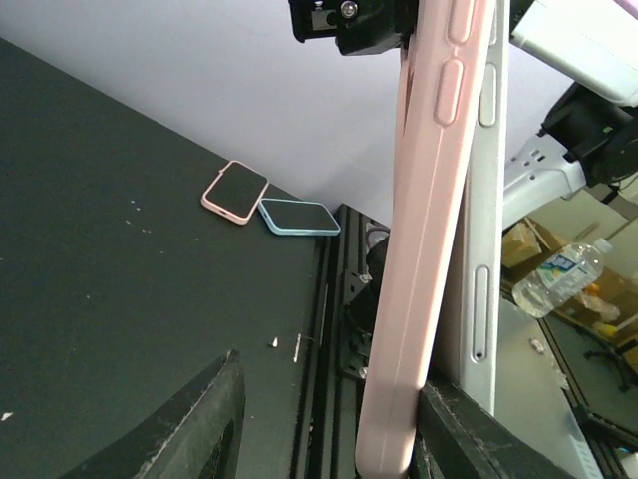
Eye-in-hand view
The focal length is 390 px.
d_depth(the spot at pixel (124, 72), the spot at pixel (87, 379)) = 36.0 cm
the spot at pixel (564, 61)-to-spot at pixel (592, 353) depth gap = 250.9 cm
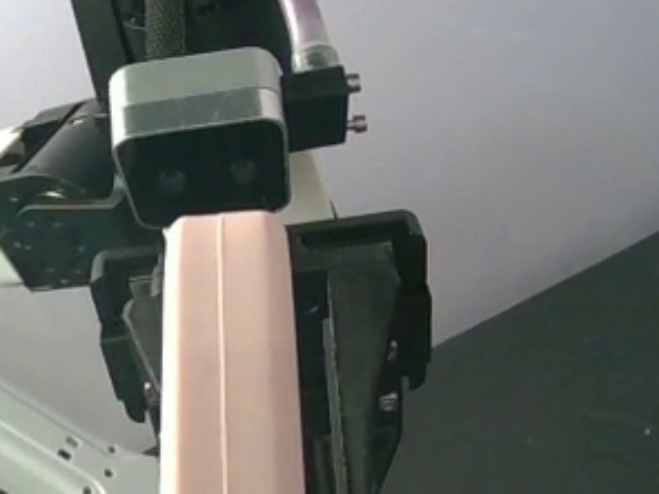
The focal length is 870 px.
d_depth(the spot at pixel (473, 297), the spot at pixel (205, 470)) = 77.9 cm
the spot at pixel (52, 96)-to-spot at pixel (479, 263) depth gap = 11.3 cm
